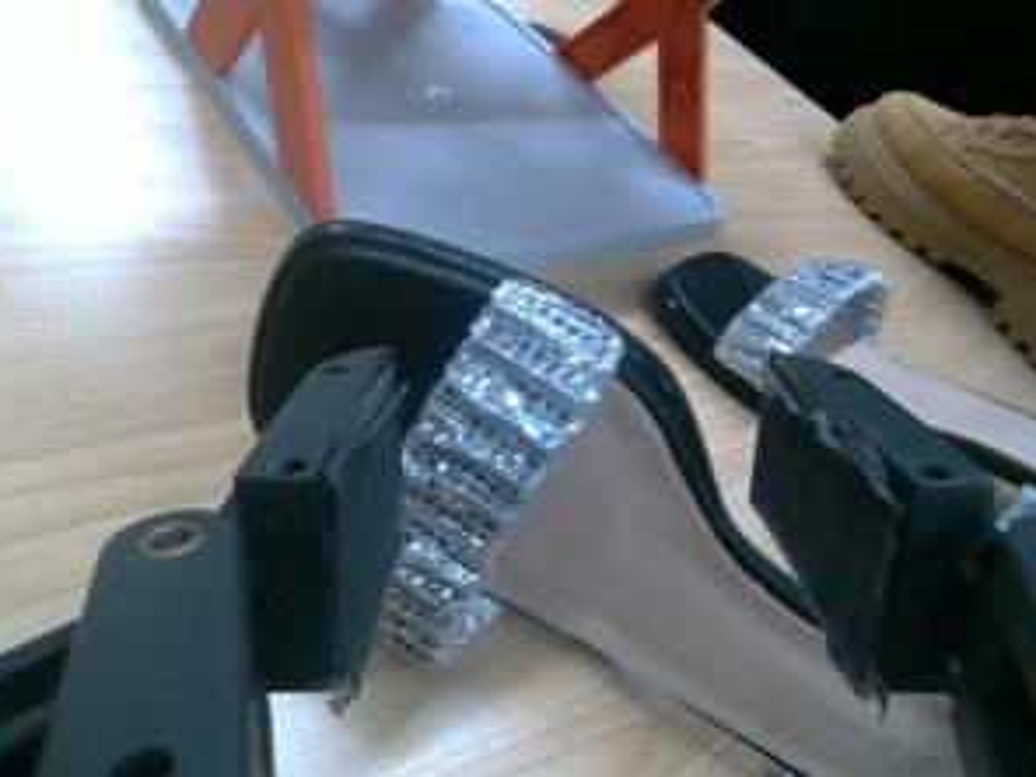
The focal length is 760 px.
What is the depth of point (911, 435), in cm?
8.6
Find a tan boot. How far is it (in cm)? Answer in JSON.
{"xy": [992, 190], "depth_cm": 45.5}
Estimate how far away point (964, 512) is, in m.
0.077
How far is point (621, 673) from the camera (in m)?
0.222
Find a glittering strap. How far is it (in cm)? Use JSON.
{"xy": [509, 404], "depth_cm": 15.6}
